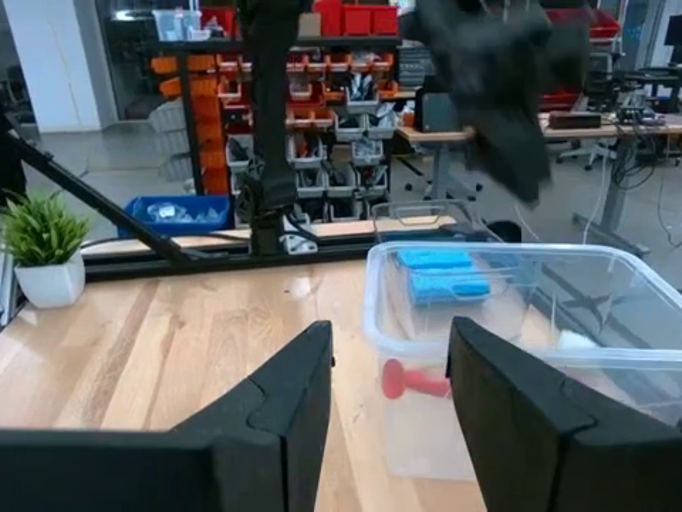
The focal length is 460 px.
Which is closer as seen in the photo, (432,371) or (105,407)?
(432,371)

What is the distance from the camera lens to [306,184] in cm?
238.7

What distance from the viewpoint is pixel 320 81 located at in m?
2.253

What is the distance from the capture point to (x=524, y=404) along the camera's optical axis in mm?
68

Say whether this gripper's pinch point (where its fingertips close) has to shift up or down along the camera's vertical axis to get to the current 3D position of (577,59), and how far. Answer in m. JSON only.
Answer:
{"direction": "up", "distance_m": 0.173}

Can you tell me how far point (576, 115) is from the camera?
8.239 feet

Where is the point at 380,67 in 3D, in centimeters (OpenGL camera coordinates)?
(18.8, 91.1, -222.5)

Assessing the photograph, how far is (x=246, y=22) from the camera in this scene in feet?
1.925

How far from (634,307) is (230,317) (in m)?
0.469

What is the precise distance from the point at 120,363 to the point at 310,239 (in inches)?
14.55

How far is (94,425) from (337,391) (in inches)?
9.56

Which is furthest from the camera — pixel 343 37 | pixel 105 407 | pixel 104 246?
pixel 343 37

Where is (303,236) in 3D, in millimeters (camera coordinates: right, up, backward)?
(-66, 33, -808)

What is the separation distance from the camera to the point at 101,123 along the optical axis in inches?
203.73

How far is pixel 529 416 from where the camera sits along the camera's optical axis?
0.221 feet

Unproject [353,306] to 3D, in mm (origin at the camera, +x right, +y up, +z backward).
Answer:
(17, -71, -649)

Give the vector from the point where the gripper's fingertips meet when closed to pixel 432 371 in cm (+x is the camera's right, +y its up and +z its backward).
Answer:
(5.9, -6.9, -24.0)

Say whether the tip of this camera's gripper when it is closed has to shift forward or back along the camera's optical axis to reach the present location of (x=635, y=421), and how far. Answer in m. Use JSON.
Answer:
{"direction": "back", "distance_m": 0.049}

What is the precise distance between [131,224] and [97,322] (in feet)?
0.527

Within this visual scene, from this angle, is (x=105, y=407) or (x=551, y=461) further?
(x=105, y=407)

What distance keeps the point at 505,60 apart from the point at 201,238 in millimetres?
680

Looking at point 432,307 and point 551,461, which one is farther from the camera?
point 432,307

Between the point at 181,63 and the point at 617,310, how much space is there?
2.505 meters

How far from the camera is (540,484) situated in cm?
6.5

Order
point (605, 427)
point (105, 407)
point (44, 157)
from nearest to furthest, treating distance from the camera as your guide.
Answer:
point (605, 427)
point (105, 407)
point (44, 157)

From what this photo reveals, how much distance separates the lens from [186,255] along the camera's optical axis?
0.743m

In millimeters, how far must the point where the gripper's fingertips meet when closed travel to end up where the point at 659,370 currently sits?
272
